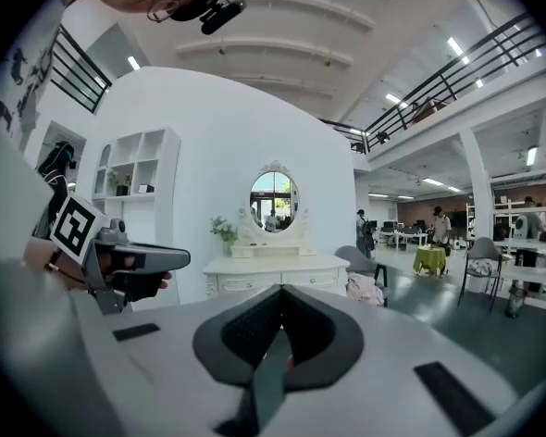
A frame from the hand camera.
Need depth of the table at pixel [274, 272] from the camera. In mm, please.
Around 831 mm
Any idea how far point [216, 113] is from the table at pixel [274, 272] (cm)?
Around 158.2 cm
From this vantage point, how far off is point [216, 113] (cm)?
Around 119.5 cm
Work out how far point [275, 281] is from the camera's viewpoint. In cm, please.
Around 84.6 cm
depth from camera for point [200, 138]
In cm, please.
Around 118.6 cm
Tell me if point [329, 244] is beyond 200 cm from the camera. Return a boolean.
False
